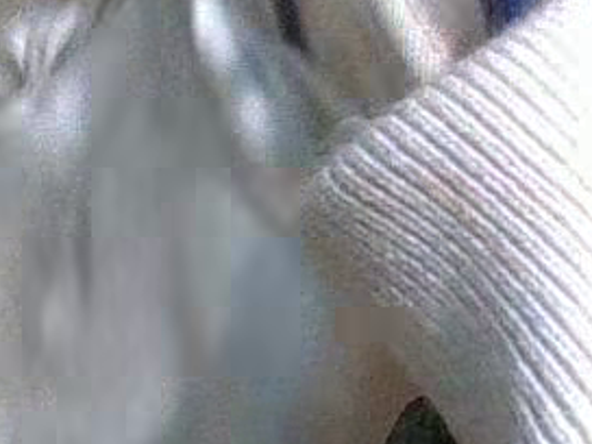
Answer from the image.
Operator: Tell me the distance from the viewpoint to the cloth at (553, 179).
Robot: 57 mm
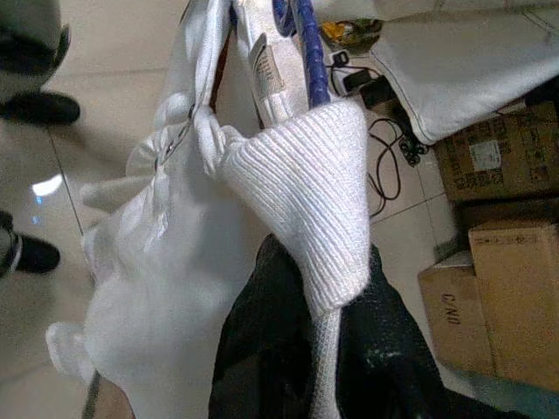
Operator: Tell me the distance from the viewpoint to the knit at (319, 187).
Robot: 61 mm
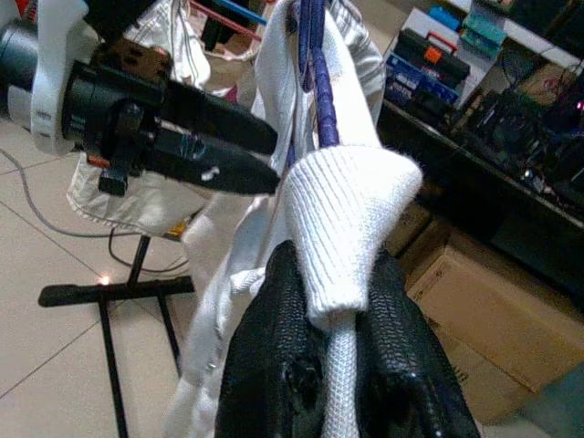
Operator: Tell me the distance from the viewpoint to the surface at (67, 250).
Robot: 1024 mm
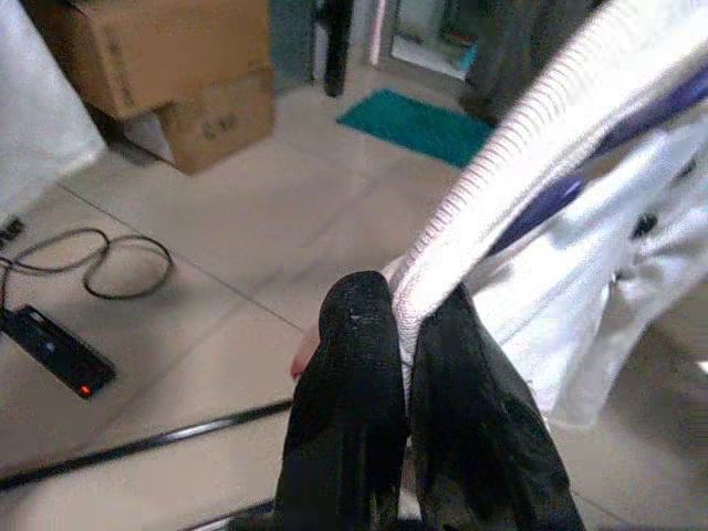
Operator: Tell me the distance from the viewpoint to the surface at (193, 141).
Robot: 1136 mm
